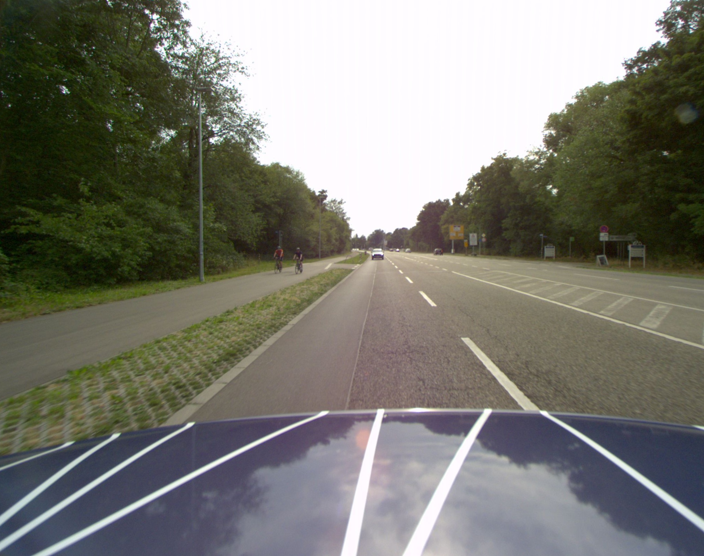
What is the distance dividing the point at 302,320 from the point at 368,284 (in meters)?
7.35

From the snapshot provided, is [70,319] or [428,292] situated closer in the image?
[70,319]

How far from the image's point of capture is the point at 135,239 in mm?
12814

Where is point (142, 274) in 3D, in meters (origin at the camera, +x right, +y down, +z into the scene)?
(-8.62, -0.20, 14.14)

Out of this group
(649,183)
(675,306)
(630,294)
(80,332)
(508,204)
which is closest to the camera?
(80,332)

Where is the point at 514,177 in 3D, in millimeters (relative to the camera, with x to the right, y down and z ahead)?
(24434, -15020, 44244)

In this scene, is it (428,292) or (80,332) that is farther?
(428,292)

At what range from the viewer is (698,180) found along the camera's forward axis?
17445 mm

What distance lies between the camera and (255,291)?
518 inches

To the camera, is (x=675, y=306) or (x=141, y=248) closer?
(x=675, y=306)

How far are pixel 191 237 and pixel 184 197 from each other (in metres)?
6.10

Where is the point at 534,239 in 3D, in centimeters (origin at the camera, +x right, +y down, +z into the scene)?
(2498, -524, 4072)

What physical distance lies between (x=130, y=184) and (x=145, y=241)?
784 centimetres

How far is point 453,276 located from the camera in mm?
18279

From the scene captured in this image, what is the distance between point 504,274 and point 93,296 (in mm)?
18837

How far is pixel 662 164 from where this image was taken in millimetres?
17635

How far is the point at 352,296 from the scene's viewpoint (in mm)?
11372

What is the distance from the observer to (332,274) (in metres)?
20.7

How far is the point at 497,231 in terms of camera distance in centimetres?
5478

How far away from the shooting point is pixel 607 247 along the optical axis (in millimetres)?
36727

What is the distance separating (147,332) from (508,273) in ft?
60.4

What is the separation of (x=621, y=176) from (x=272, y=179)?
110 ft

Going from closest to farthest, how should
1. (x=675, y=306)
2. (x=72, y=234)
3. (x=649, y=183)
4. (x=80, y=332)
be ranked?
(x=80, y=332) < (x=675, y=306) < (x=72, y=234) < (x=649, y=183)
